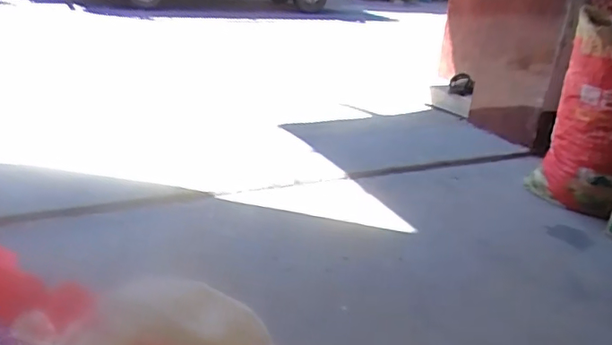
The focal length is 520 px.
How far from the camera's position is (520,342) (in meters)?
1.137

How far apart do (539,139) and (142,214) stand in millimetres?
1681

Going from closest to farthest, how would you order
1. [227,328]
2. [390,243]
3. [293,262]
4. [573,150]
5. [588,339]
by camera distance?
[227,328], [588,339], [293,262], [390,243], [573,150]

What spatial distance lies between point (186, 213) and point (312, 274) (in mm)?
480

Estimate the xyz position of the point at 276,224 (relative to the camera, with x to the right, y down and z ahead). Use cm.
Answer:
(-8.5, 15.1, 151.7)

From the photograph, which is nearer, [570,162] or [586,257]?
[586,257]

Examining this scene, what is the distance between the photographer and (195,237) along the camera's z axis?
1.478m

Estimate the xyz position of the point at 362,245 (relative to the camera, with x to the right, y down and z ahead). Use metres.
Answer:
(0.160, 0.206, 1.474)

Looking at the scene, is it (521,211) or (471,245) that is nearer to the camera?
(471,245)

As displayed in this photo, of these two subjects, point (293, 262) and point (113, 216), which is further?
point (113, 216)

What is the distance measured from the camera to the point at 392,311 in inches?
47.45

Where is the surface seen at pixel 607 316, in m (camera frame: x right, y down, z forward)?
(0.702, 0.337, 1.195)

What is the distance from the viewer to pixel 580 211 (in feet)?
5.637

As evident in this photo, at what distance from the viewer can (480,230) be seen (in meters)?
1.615

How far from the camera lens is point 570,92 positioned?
171.2cm

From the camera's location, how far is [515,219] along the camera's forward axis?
66.67 inches

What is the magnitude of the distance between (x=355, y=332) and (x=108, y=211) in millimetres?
789

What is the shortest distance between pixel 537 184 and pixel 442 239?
562 millimetres

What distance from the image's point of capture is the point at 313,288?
124.5cm

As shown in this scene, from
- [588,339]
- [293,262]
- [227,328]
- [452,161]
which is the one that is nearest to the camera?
[227,328]

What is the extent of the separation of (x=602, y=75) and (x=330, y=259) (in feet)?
3.277

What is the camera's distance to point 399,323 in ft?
3.840

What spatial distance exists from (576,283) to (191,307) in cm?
123.6
